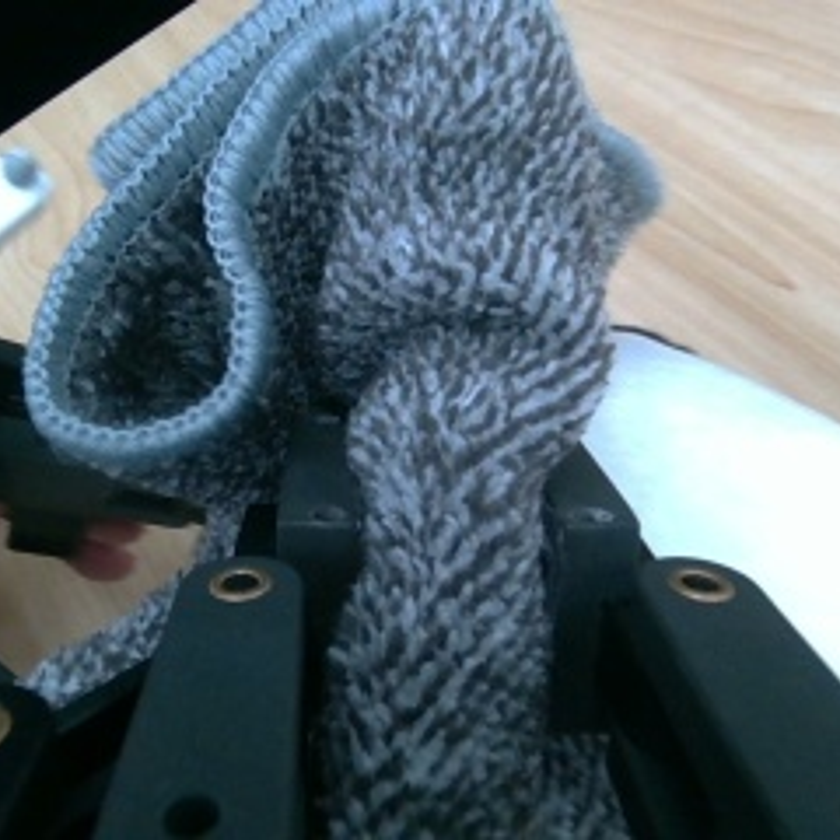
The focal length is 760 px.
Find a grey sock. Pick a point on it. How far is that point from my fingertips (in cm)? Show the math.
Where the fingertips would meet: at (422, 463), depth ~ 11.2 cm
Grey sock: at (393, 278), depth ~ 7.9 cm
Ahead = object depth - fingertip depth = 7.9 - 11.2 = -3.3 cm
Right of the fingertips ~ -0.6 cm
Down from the fingertips ~ -2.1 cm
Total distance = sqrt(ahead**2 + right**2 + down**2) = sqrt((-3.3)**2 + (-0.6)**2 + (-2.1)**2) = 4.0 cm
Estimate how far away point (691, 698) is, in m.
0.058
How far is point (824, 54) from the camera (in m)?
0.271
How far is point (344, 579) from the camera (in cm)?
7.5
